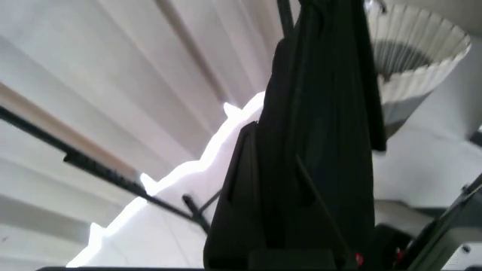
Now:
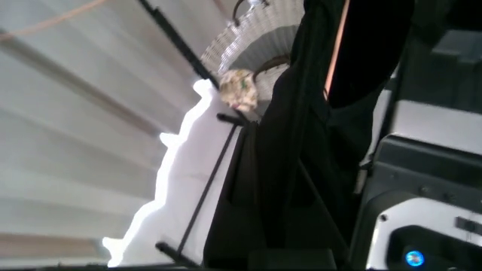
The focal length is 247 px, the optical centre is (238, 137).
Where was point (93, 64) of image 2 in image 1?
[197, 15]
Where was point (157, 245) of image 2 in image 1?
[184, 197]
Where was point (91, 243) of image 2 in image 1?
[132, 170]
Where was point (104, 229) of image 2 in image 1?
[146, 163]
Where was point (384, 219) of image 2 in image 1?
[466, 250]
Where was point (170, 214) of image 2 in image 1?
[205, 176]
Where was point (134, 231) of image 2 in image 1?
[168, 176]
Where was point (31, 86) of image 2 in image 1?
[143, 15]
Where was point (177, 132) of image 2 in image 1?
[239, 106]
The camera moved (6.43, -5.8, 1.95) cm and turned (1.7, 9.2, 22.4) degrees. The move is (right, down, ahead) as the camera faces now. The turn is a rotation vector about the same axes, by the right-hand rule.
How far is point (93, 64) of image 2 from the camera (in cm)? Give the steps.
In image 1: (197, 15)
Lens distortion: small
Corrected for the turn = (197, 15) rotated by (-1.7, -9.2, -22.4) degrees = (112, 51)
Parallax in x = 112 - 93 = 19 px
Pixels from centre = 112 - 238 = -126 px
Depth = (focal length * move right - pixels from centre * move ahead) / parallax = (247 * 6.43 - (-126) * 1.95) / 19 = (1588.21 - (-245.7)) / 19 = 1833.91 / 19 = 96.5 cm
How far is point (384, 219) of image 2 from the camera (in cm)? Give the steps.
In image 1: (466, 250)
Lens distortion: small
Corrected for the turn = (466, 250) rotated by (-1.7, -9.2, -22.4) degrees = (426, 166)
Parallax in y = 166 - 219 = -53 px
Pixels from centre = 166 - 137 = 29 px
Depth = (focal length * move down - pixels from centre * move ahead) / parallax = (247 * (-5.8) - 29 * 1.95) / (-53) = (-1432.6 - 56.55) / (-53) = -1489.15 / (-53) = 28.1 cm
